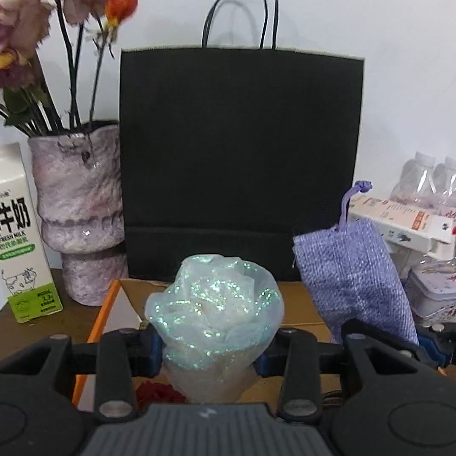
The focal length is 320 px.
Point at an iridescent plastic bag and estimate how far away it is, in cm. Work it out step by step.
Pixel: (216, 319)
Edge pixels: (148, 298), (263, 350)
Span in pixels = √((263 − 148)² + (350 − 298)²) = 126 px
Actual span ≈ 4.5 cm
Distance = focal length × actual span ÷ span in pixels = 320 × 4.5 ÷ 126 = 11.4 cm
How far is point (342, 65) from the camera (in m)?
0.253
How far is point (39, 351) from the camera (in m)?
0.083
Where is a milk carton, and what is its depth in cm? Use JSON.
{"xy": [0, 189], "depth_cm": 30.4}
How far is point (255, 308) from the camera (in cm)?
11.1
